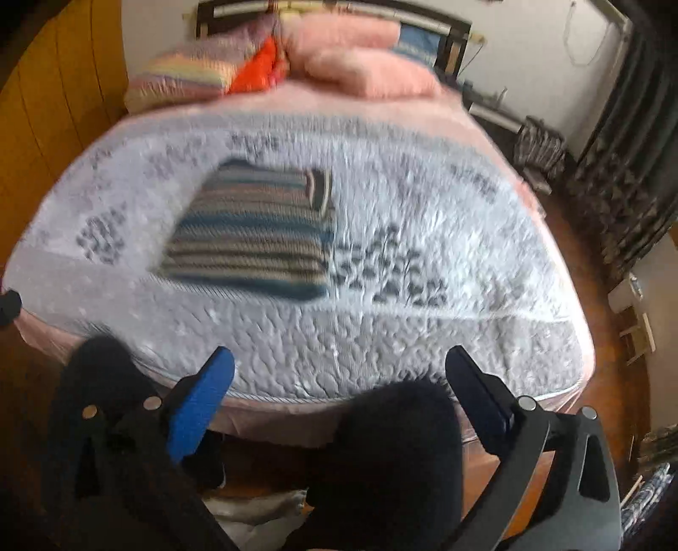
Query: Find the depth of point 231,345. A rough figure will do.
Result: Point 231,345 sits 31 cm from the camera.
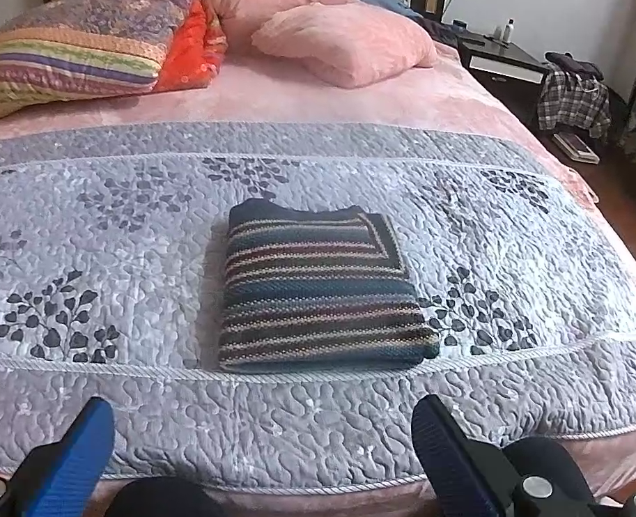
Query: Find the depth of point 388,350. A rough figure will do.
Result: Point 388,350 sits 51 cm from the camera.
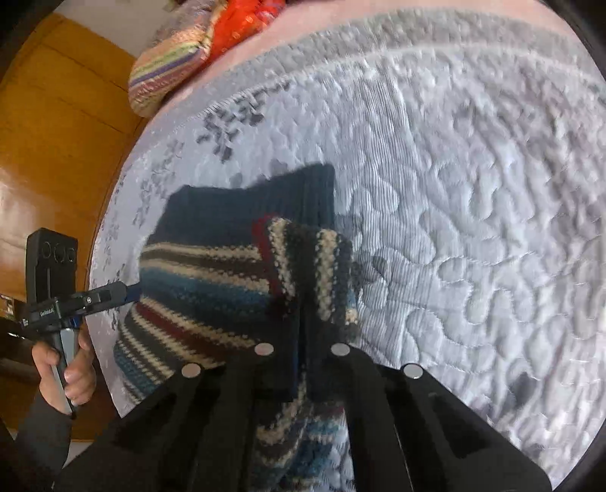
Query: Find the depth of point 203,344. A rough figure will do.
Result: Point 203,344 sits 15 cm from the camera.
